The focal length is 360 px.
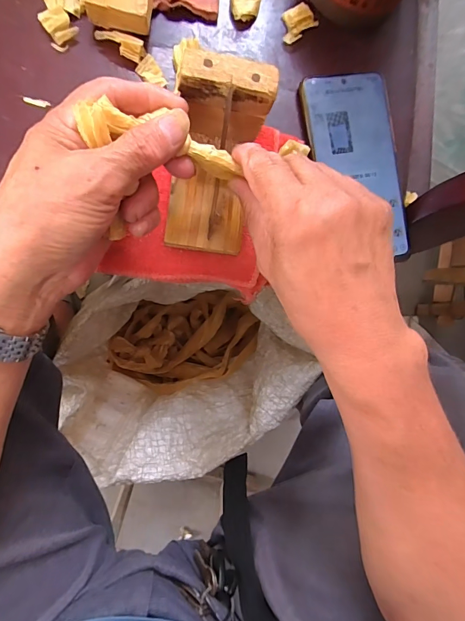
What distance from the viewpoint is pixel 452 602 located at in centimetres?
21.2

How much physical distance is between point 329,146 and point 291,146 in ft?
0.128

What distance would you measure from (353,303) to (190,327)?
1.455 feet

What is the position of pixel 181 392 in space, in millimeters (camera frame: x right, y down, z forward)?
(-75, 121, 531)

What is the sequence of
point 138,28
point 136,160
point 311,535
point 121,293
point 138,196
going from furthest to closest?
point 121,293, point 311,535, point 138,28, point 138,196, point 136,160

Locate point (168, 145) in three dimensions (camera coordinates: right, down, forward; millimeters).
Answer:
(-36, -92, 201)

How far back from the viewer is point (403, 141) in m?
0.334

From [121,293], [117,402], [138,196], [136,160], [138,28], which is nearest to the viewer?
[136,160]

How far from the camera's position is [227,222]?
0.277 meters

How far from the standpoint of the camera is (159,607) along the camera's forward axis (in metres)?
0.296

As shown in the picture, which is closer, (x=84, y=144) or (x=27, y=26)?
(x=84, y=144)

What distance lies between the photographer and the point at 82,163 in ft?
0.588

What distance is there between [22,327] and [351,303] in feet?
0.604

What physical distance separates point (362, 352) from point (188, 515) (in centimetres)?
68.1

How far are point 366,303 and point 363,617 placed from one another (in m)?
0.257

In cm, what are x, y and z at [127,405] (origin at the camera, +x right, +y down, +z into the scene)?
(-15.5, 14.0, 52.8)

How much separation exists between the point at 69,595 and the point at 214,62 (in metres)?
0.429

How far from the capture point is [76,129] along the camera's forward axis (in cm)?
19.1

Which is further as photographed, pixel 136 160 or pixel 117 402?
pixel 117 402

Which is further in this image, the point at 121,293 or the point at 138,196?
the point at 121,293

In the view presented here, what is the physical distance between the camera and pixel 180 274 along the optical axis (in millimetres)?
298

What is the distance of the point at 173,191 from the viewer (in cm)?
27.3

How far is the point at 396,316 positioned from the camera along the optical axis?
200mm
